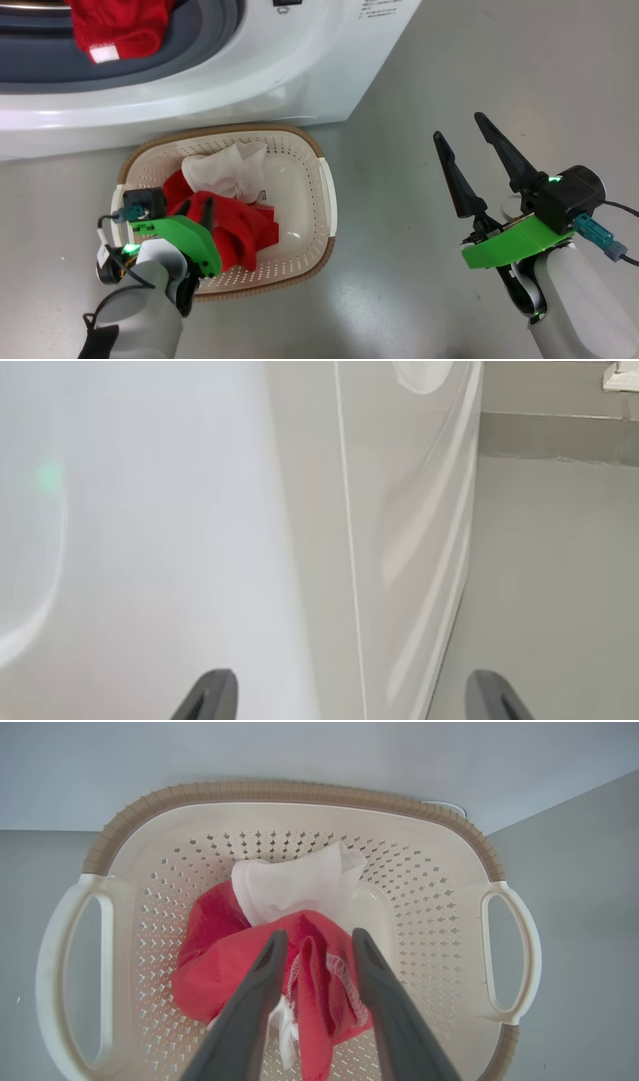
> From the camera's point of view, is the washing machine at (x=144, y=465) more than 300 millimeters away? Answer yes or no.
No.
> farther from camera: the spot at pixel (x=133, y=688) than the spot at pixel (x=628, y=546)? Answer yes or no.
No.
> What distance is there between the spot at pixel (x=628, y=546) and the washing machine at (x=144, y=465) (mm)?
763 millimeters.
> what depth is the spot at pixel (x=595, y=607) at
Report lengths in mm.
690 millimeters.
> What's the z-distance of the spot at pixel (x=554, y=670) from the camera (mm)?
610 millimeters.
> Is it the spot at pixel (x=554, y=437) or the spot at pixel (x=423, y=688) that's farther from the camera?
The spot at pixel (x=554, y=437).
